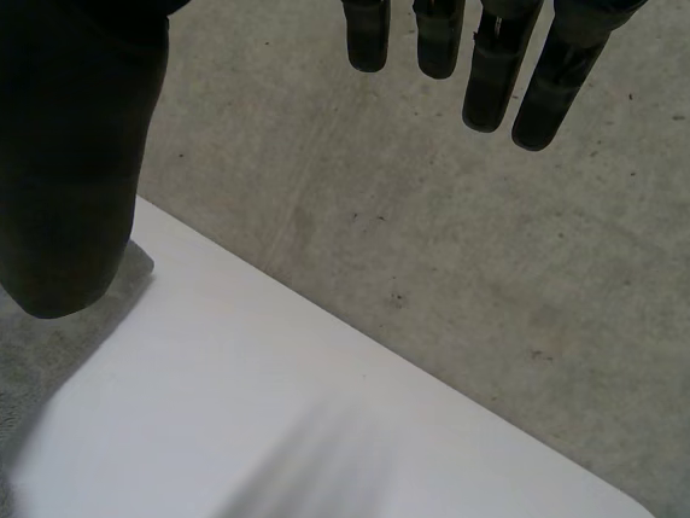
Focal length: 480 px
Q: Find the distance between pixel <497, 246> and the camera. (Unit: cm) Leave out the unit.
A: 64.2
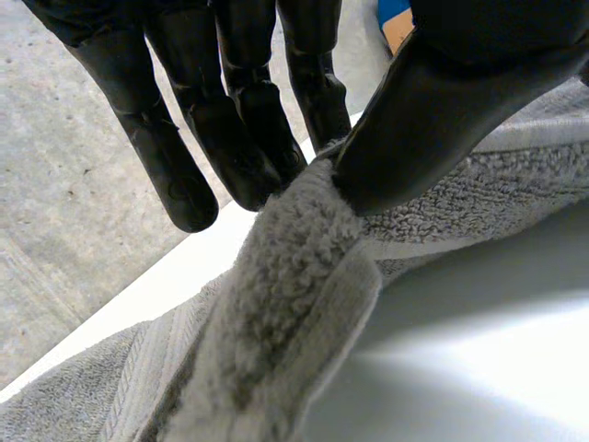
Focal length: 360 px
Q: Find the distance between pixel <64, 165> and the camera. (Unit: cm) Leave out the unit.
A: 49.6
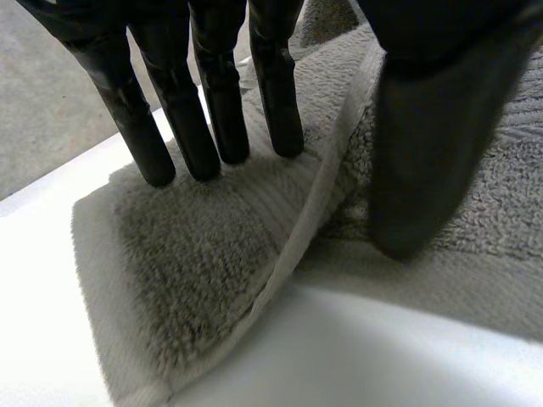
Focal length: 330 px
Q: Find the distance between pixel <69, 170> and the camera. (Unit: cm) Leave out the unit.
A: 51.2
